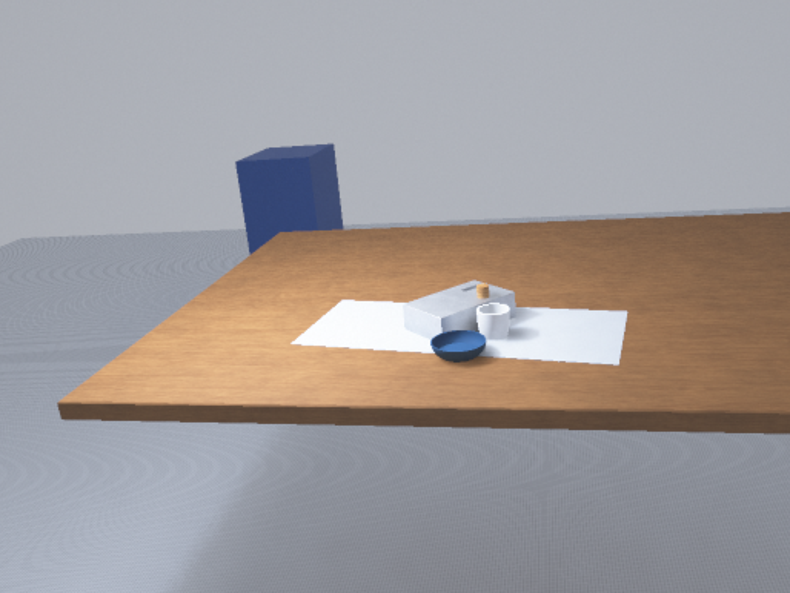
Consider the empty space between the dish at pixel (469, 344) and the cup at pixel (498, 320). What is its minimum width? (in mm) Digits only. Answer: 21
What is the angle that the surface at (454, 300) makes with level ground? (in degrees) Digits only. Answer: 0
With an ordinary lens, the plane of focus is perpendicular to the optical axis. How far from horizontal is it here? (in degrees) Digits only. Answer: 71
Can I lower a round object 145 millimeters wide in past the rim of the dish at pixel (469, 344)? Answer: no
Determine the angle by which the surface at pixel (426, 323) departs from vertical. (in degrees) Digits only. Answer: 1
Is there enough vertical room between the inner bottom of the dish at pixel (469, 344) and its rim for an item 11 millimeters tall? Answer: yes
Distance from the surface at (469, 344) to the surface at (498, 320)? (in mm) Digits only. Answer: 57
